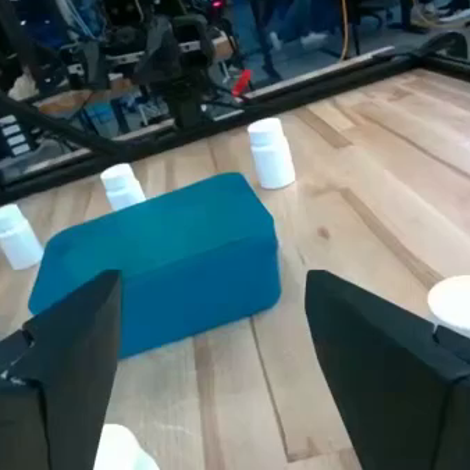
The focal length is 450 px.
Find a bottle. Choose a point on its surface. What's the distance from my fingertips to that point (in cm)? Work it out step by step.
Where the fingertips would meet: at (225, 293), depth: about 10.9 cm
Bottle: at (14, 235), depth: about 51.1 cm
Ahead = object depth - fingertip depth = 51.1 - 10.9 = 40.2 cm
Right of the fingertips: about -19.9 cm
Down from the fingertips: about 0.4 cm
Distance = sqrt(ahead^2 + right^2 + down^2) = sqrt(40.2^2 + (-19.9)^2 + 0.4^2) = 44.9 cm
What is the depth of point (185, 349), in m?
0.331
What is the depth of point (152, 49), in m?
0.535
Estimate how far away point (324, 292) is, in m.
0.094
